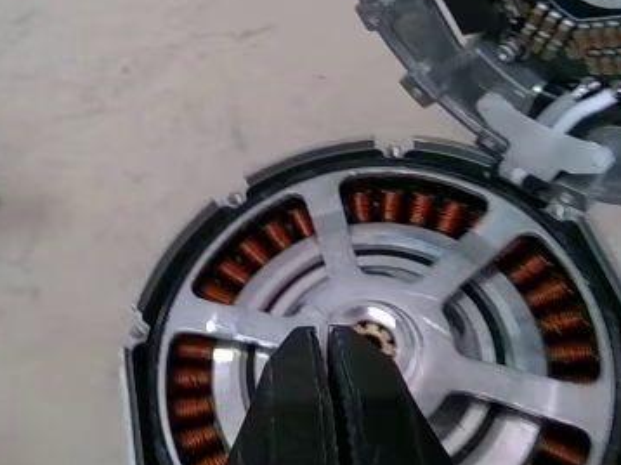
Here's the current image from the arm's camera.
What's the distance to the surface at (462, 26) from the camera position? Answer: That's 11.9 centimeters.
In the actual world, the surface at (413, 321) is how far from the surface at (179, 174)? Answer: About 8.8 centimeters, straight-line.
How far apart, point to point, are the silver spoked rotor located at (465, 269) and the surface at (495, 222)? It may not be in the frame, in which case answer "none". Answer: Close to 1.1 centimeters.
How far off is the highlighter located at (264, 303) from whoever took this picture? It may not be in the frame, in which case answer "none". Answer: none
